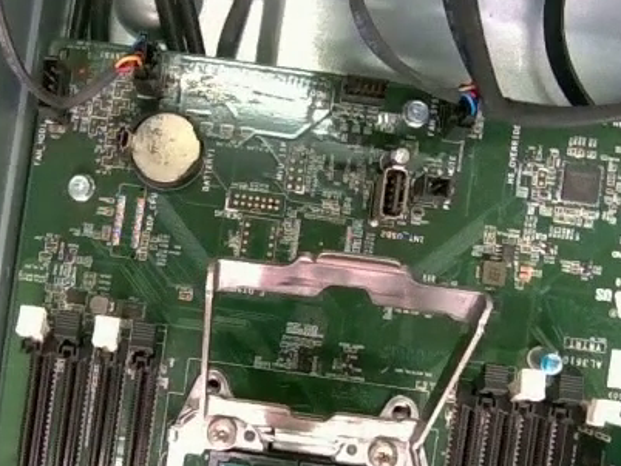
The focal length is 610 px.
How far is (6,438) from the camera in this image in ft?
0.539

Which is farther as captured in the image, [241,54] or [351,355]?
[241,54]

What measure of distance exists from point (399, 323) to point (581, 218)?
6.3 cm

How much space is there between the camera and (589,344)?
0.187 meters

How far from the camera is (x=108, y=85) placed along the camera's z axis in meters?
0.181

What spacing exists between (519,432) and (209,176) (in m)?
0.117

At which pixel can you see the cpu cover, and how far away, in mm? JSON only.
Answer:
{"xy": [349, 276], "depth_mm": 180}

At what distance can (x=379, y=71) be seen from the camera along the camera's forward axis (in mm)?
202

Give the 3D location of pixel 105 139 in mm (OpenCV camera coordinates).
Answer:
(-61, -28, 179)

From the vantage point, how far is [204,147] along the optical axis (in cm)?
18.1

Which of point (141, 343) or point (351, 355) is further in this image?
point (351, 355)

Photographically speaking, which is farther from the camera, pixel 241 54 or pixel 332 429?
pixel 241 54

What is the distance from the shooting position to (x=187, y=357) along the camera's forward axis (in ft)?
0.573

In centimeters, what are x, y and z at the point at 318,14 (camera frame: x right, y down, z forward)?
(0.2, -6.9, 20.4)

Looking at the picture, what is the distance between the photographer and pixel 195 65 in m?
0.184

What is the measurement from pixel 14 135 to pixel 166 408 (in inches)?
3.52

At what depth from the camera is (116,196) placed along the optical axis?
17.8 cm

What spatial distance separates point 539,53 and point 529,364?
0.099m
